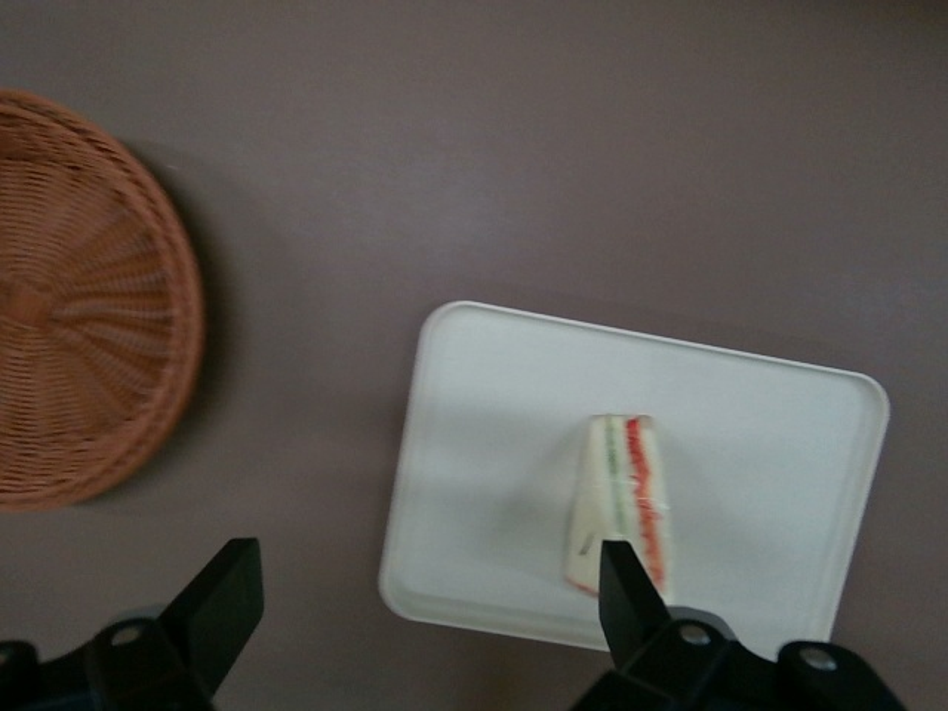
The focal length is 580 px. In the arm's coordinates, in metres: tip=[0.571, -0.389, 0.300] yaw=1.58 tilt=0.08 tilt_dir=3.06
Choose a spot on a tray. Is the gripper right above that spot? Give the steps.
Tray: at (489, 430)
Going straight down, the gripper lands at: (458, 397)
Gap right in the picture ≈ 0.024 m
Gap up in the picture ≈ -0.027 m
Picture right, in the arm's axes = (cos(yaw), sin(yaw)) = (cos(1.58), sin(1.58)) = (-0.009, 1.000)
Picture up, in the arm's axes = (-sin(yaw), cos(yaw)) = (-1.000, -0.009)
Move = gap right × picture right + gap up × picture up = 0.024 × (-0.009, 1.000) + (-0.027) × (-1.000, -0.009) = (0.027, 0.024) m
Target = tip + move = (0.571, -0.389) + (0.027, 0.024) = (0.598, -0.365) m
Length of the move = √(0.027² + 0.024²) = 0.036 m
Lined up (within 0.02 m)? 0.036 ≥ 0.02, so no
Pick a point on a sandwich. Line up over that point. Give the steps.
Sandwich: at (622, 496)
Going straight down, the gripper lands at: (458, 397)
Gap right in the picture ≈ 0.123 m
Gap up in the picture ≈ -0.074 m
Picture right, in the arm's axes = (cos(yaw), sin(yaw)) = (cos(1.58), sin(1.58)) = (-0.009, 1.000)
Picture up, in the arm's axes = (-sin(yaw), cos(yaw)) = (-1.000, -0.009)
Move = gap right × picture right + gap up × picture up = 0.123 × (-0.009, 1.000) + (-0.074) × (-1.000, -0.009) = (0.073, 0.124) m
Target = tip + move = (0.571, -0.389) + (0.073, 0.124) = (0.644, -0.265) m
Length of the move = √(0.073² + 0.124²) = 0.144 m
Lined up already (within 0.02 m)? 0.144 ≥ 0.02, so no
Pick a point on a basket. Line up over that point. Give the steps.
Basket: at (74, 296)
Going straight down, the gripper lands at: (458, 397)
Gap right in the picture ≈ -0.290 m
Gap up in the picture ≈ 0.084 m
Picture right, in the arm's axes = (cos(yaw), sin(yaw)) = (cos(1.58), sin(1.58)) = (-0.009, 1.000)
Picture up, in the arm's axes = (-sin(yaw), cos(yaw)) = (-1.000, -0.009)
Move = gap right × picture right + gap up × picture up = -0.290 × (-0.009, 1.000) + 0.084 × (-1.000, -0.009) = (-0.081, -0.291) m
Target = tip + move = (0.571, -0.389) + (-0.081, -0.291) = (0.490, -0.680) m
Length of the move = √((-0.081)² + (-0.291)²) = 0.302 m
Lined up already (within 0.02 m)? 0.302 ≥ 0.02, so no
